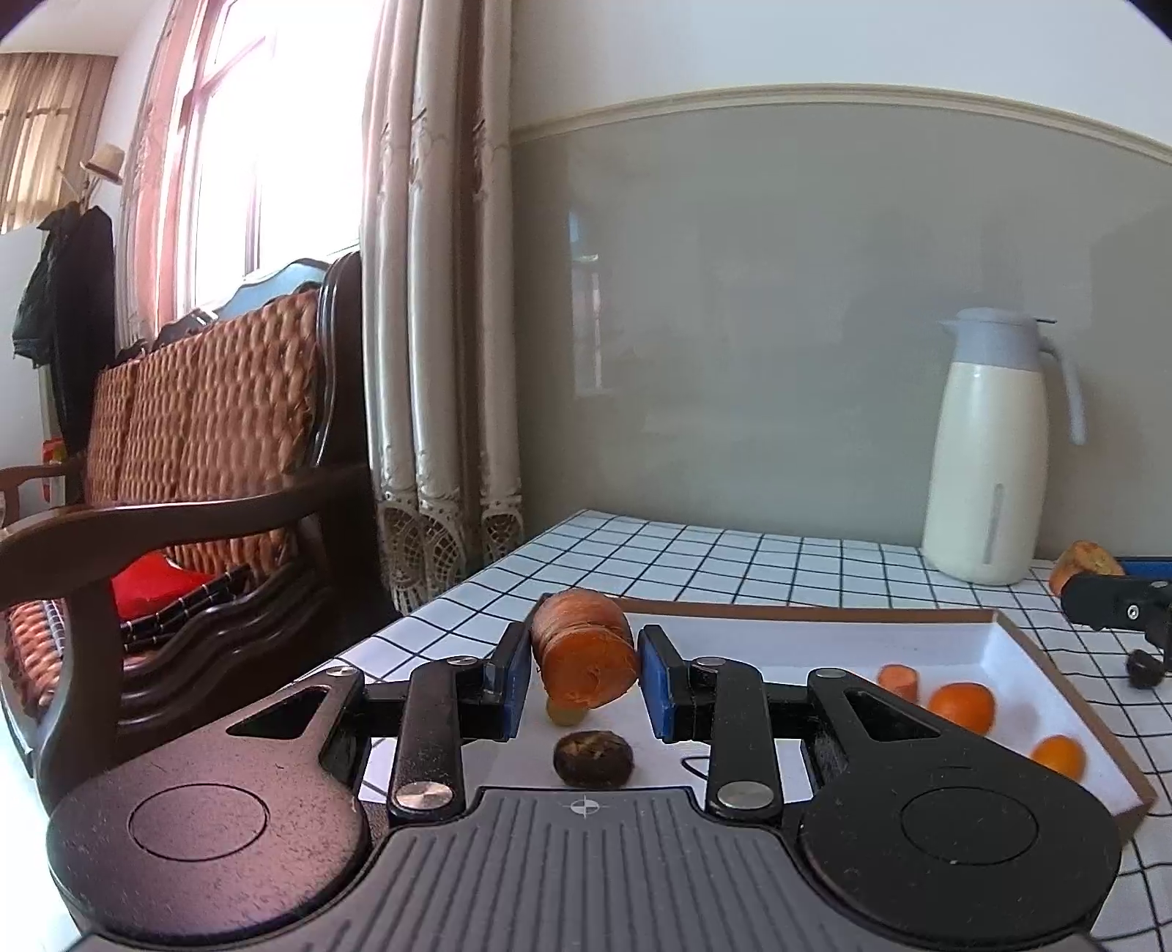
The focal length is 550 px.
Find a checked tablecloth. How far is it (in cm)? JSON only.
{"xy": [732, 557], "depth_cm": 55.1}
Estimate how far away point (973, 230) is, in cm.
45.1
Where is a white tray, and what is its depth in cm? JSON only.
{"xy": [820, 636], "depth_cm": 33.0}
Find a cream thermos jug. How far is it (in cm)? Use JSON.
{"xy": [985, 447], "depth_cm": 41.3}
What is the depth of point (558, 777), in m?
0.252
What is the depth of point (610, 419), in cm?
70.7
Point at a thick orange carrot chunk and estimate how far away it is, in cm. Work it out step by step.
Location: (583, 655)
Edge pixels: (538, 665), (634, 642)
Apparent size = sqrt((634 - 538)^2 + (665 - 642)^2) = 99 px
Actual size: about 2.4 cm
Depth = focal length * actual size / apparent size = 550 * 2.4 / 99 = 13.3 cm
